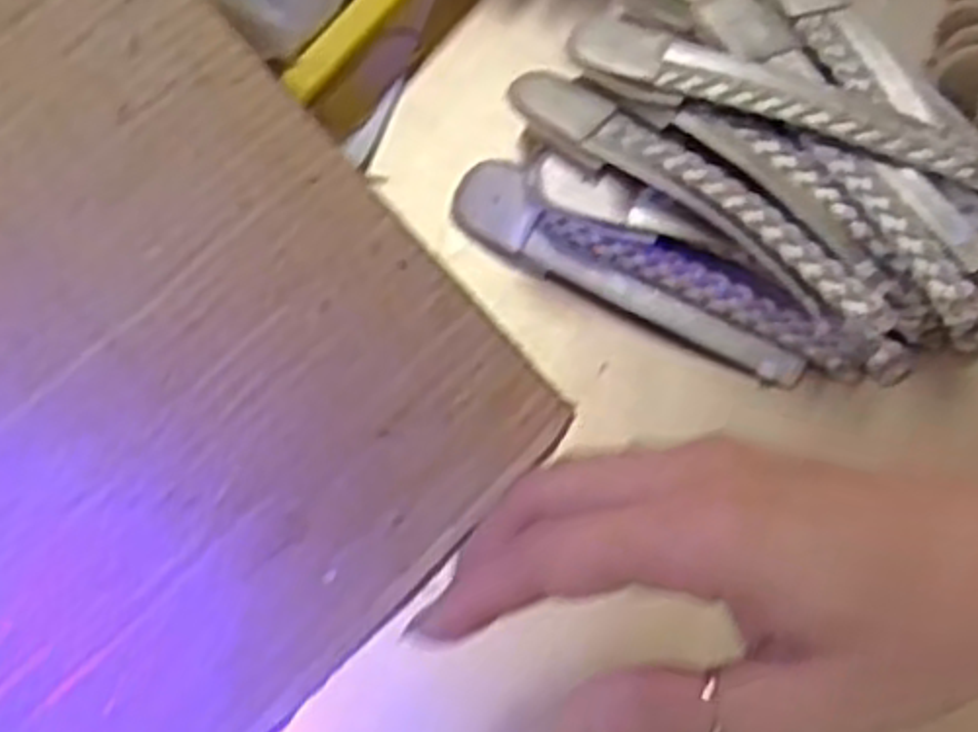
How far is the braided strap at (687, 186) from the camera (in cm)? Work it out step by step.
Endpoints: (514, 81), (890, 316)
True span ~ 15.8 cm
Span in the image = sqrt((890 - 514)**2 + (316 - 81)**2) = 443 px
Focal length ~ 1260 px
Distance = focal length * true span / span in the image = 1260 * 15.8 / 443 = 44.9 cm
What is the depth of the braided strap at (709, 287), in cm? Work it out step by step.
Endpoints: (463, 176), (895, 379)
True span ~ 17.5 cm
Span in the image = sqrt((895 - 463)**2 + (379 - 176)**2) = 477 px
Distance = focal length * true span / span in the image = 1260 * 17.5 / 477 = 46.2 cm
